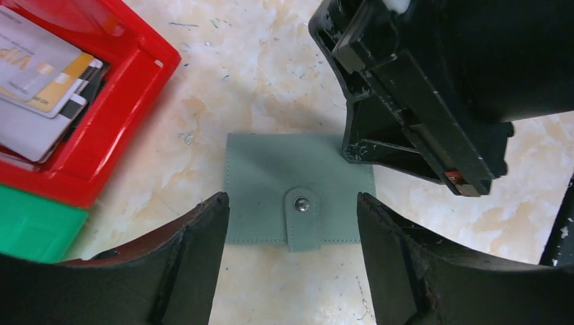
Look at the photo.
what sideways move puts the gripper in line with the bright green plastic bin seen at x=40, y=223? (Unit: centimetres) left: 13.9 cm
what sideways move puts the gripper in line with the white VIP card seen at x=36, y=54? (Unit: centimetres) left: 19.1 cm
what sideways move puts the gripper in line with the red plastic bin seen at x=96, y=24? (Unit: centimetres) left: 13.2 cm
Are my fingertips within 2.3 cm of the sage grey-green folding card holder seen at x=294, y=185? nope
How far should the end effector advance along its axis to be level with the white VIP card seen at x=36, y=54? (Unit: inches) 4.7 in
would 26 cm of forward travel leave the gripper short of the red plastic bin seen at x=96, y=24 nope
